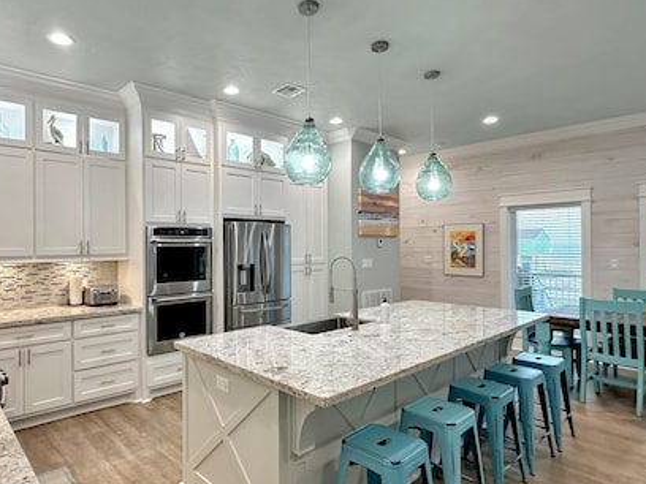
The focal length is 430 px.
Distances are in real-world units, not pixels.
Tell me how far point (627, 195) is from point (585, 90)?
163 centimetres

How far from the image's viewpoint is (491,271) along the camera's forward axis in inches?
247

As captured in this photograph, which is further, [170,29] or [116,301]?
[116,301]

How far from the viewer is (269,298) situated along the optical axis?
15.0 feet

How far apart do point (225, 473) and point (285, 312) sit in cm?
259

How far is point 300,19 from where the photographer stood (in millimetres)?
2696

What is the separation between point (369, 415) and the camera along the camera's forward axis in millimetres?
2357

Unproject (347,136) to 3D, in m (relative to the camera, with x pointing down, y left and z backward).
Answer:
(-1.28, -0.25, -5.30)

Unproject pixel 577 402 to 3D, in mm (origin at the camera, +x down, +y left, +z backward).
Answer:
(1475, -2272, -4280)

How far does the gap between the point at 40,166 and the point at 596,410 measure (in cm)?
523

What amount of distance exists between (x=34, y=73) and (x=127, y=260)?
1751 millimetres

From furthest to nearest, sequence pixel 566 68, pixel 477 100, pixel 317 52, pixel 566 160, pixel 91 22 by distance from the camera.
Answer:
pixel 566 160
pixel 477 100
pixel 566 68
pixel 317 52
pixel 91 22

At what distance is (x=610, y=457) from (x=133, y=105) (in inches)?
182

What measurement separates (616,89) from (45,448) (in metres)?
5.67

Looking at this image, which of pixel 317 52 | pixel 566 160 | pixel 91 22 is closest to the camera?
pixel 91 22

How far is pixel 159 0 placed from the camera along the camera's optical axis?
2386 millimetres

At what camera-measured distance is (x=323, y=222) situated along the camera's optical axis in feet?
17.9

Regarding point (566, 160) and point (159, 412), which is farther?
point (566, 160)

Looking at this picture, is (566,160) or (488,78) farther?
(566,160)

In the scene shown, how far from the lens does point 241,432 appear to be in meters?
2.07

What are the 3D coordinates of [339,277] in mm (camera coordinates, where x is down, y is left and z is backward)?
(464, -166, -5634)

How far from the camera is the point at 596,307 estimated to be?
4.07 meters

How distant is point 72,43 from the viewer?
9.11ft
